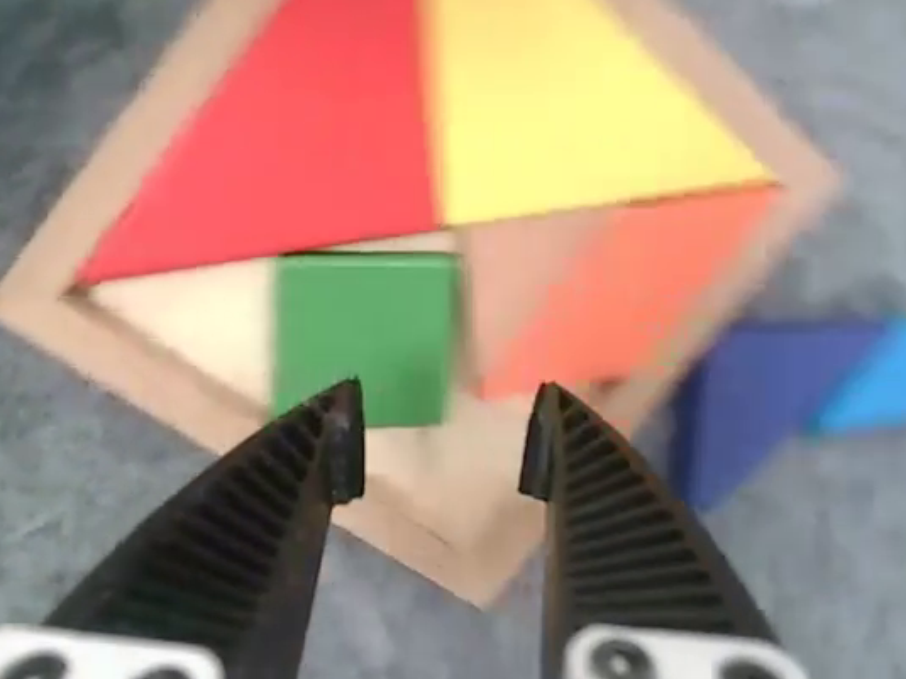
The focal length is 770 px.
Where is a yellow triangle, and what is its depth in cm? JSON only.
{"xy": [566, 100], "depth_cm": 15.0}
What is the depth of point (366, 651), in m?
0.180
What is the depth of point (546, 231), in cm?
15.5
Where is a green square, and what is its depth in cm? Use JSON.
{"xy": [366, 337], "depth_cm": 15.3}
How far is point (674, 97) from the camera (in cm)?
15.5
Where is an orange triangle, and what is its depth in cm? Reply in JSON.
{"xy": [617, 293], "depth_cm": 16.1}
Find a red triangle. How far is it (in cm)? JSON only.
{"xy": [297, 151], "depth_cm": 14.3}
